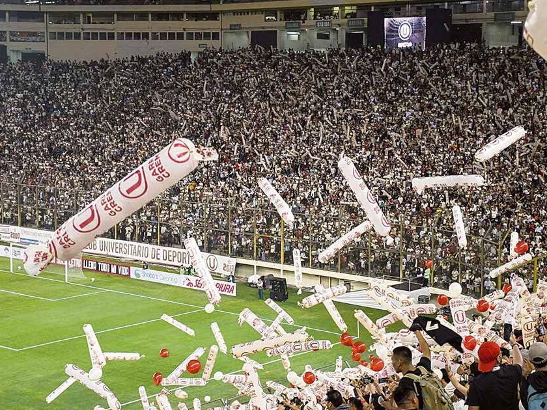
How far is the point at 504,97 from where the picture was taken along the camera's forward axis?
34687 millimetres

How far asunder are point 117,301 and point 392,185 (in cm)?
1097

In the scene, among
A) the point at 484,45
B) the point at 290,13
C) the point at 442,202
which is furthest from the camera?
the point at 290,13

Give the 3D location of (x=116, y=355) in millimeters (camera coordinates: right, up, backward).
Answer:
(-3237, -3106, -17687)

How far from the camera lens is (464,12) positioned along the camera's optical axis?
46224 millimetres

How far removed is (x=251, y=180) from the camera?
117ft

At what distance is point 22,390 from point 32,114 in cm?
3176

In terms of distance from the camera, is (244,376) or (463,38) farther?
(463,38)

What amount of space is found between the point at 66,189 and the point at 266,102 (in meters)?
10.6

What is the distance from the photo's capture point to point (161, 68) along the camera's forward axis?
51017 mm

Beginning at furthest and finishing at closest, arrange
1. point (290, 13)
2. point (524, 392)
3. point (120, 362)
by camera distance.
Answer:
1. point (290, 13)
2. point (120, 362)
3. point (524, 392)

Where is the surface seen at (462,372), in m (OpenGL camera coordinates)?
(2.35, -2.08, -10.50)

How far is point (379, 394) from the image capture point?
30.3 feet

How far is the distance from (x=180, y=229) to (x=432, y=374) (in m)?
27.9

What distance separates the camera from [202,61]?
50.0 m

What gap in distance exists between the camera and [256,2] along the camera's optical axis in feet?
182

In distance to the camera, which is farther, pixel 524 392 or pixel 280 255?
pixel 280 255

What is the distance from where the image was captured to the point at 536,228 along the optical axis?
25.0 metres

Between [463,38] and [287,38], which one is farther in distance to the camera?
[287,38]

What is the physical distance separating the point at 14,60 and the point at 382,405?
6231 cm

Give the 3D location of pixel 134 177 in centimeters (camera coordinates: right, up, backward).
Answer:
(-175, 34, -1079)

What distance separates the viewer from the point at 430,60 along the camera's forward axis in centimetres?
4054

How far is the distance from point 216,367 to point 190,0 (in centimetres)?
4091
